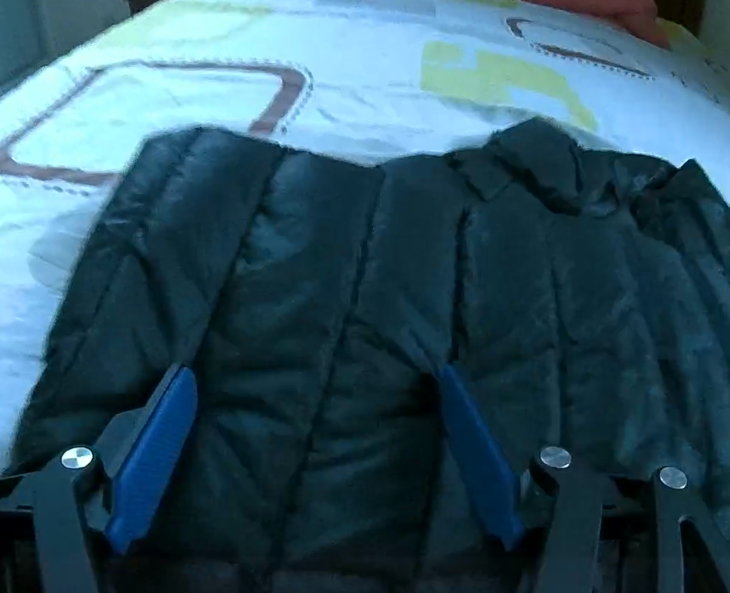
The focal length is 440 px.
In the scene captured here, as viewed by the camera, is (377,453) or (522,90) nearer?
(377,453)

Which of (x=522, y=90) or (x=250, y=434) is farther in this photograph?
(x=522, y=90)

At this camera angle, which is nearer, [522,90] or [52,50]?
[522,90]

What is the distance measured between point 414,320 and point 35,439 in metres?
0.11

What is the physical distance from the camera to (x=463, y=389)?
0.10 meters

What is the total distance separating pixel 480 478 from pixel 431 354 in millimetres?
44

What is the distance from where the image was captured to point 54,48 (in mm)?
1407

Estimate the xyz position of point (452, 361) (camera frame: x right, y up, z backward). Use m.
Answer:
(0.025, -0.019, -0.122)

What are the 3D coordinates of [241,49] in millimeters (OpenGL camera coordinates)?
(-122, 253, -382)

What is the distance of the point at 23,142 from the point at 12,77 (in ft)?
6.00

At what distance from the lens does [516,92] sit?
0.36m

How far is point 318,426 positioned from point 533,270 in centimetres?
8.9

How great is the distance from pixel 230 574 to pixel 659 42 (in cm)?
115.9

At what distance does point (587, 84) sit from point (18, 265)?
552 mm

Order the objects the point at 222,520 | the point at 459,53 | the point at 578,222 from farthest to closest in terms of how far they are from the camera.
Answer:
1. the point at 459,53
2. the point at 578,222
3. the point at 222,520

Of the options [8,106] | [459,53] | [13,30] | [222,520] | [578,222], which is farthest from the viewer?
[13,30]

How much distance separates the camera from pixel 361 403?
112mm

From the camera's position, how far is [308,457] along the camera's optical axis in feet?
0.34

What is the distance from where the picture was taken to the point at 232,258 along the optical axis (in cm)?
13.2

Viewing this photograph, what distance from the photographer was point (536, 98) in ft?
1.18

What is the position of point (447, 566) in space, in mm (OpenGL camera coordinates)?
(21, -63, -87)

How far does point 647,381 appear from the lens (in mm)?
116

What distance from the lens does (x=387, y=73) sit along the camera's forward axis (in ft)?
1.17
